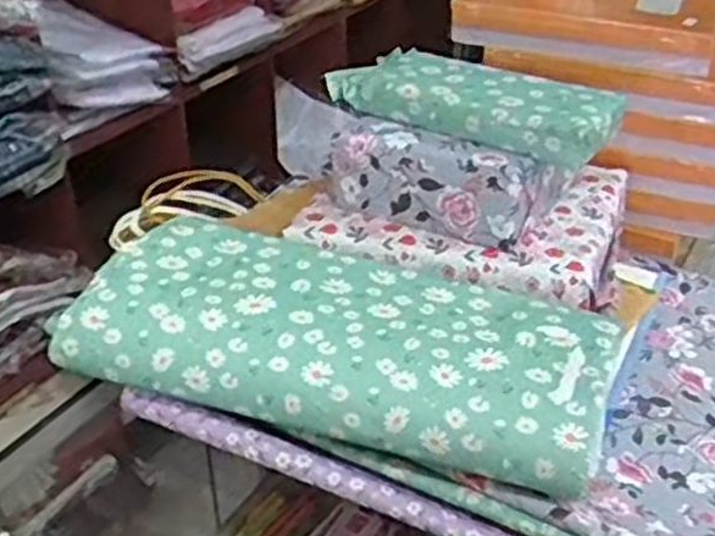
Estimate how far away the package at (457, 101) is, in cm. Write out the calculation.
Endpoints: (326, 73), (614, 134)
Real size ≈ 20.8 cm
Size in the image = √((614 - 326)² + (134 - 73)²) = 294 px
Focal length ≈ 900 px
Distance = focal length · real size / size in the image = 900 · 20.8 / 294 = 63.7 cm
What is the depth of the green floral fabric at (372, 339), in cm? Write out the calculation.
Endpoints: (82, 289), (604, 425)
Real size ≈ 33.4 cm
Size in the image = √((604 - 82)² + (425 - 289)²) = 539 px
Distance = focal length · real size / size in the image = 900 · 33.4 / 539 = 55.8 cm
